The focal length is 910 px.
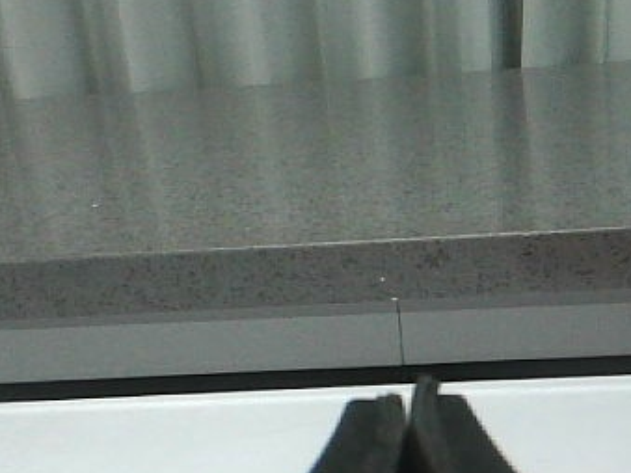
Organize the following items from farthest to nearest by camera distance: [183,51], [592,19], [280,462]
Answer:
[183,51] → [592,19] → [280,462]

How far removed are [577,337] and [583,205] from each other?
83mm

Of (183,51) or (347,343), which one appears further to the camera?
(183,51)

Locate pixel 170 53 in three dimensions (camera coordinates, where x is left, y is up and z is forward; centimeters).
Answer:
(18.0, 23.0, 117.4)

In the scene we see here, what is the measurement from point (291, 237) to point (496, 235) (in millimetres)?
127

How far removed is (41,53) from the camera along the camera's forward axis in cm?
118.9

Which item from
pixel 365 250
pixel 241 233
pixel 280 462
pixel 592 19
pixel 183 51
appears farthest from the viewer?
pixel 183 51

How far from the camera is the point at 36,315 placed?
1.944 feet

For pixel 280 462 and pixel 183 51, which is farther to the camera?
pixel 183 51

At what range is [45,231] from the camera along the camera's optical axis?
63.9 cm

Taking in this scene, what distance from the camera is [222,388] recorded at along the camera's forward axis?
600 millimetres

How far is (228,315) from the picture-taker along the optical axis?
578 mm

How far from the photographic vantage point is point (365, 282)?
552mm

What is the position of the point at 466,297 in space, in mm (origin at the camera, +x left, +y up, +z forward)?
(-91, -36, 543)

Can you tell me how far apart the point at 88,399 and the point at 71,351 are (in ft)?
0.112

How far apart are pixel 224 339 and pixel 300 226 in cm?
8.7

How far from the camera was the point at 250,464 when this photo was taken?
50.7 cm

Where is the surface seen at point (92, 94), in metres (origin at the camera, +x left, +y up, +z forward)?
(0.288, 0.185, 1.228)

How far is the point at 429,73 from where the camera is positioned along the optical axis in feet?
3.766

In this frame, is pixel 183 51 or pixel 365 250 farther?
pixel 183 51

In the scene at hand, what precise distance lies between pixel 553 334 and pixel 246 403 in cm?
19.6

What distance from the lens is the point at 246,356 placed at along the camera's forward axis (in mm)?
588

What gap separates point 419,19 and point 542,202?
60.7 cm
